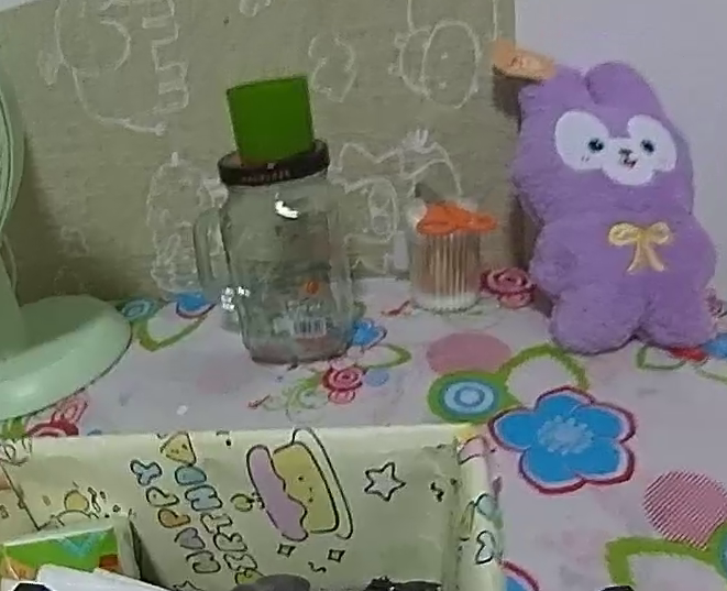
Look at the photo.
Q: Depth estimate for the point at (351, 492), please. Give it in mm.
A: 223
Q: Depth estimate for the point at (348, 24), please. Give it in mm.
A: 497
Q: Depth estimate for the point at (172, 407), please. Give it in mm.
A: 422
